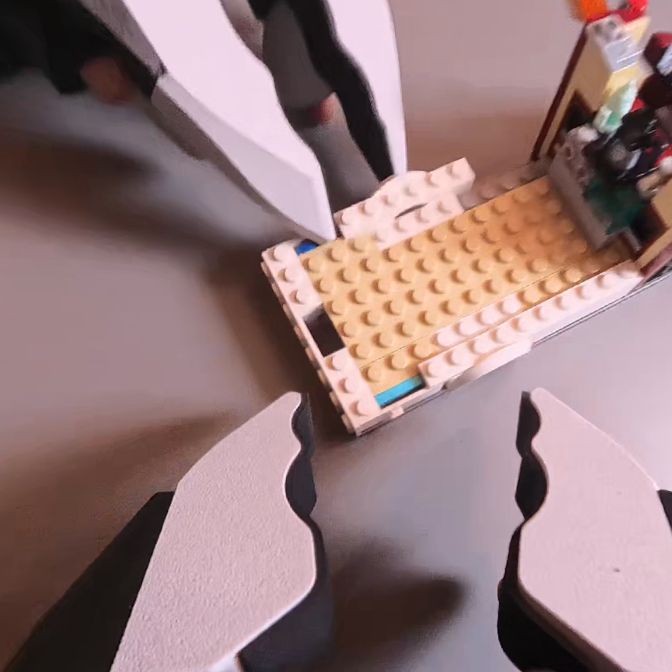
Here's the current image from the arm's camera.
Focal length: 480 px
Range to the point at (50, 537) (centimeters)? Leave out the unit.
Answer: 16
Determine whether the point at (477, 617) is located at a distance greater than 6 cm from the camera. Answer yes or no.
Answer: Yes.
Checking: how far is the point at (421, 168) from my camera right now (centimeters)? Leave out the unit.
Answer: 19
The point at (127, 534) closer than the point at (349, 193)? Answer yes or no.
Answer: Yes.
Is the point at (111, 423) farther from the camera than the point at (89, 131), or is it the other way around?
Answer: point at (89, 131)
